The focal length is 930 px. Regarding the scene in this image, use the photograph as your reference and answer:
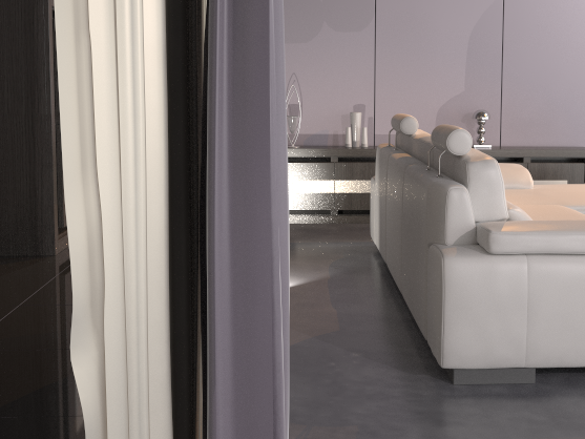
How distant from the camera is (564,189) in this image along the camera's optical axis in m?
5.38

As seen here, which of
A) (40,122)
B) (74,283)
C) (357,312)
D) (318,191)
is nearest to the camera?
(74,283)

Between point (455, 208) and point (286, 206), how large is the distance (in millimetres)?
1626

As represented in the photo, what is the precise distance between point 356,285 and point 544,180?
2.68 m

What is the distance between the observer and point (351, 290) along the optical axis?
15.2 feet

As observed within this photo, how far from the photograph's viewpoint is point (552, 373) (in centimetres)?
325

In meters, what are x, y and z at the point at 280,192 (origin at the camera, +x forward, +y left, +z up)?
(1.67, 0.02, 0.05)

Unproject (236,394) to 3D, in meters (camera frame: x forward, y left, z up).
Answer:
(1.55, 0.09, -0.29)

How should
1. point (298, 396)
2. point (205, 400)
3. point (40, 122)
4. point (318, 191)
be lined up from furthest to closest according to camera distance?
point (318, 191)
point (40, 122)
point (298, 396)
point (205, 400)

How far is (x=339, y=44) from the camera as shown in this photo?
7.11 meters

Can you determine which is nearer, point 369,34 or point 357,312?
point 357,312

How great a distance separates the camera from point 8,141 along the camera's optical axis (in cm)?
388

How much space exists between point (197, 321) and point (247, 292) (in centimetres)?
58

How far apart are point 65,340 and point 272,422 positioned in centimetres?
123

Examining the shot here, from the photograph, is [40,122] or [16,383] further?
[40,122]

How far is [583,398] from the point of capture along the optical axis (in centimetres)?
299

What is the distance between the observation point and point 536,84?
7150 millimetres

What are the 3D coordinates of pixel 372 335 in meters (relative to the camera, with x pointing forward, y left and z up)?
(3.79, -0.33, -0.47)

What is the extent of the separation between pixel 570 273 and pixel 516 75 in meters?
4.37

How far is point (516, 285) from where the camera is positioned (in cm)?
306

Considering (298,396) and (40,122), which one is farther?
(40,122)

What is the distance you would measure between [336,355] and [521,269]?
2.70 ft

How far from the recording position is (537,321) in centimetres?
308
